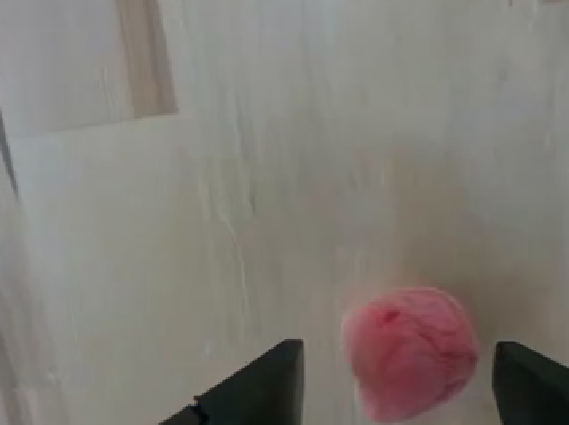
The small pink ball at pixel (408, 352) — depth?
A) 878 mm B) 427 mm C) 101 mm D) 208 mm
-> C
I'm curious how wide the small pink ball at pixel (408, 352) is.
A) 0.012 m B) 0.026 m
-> B
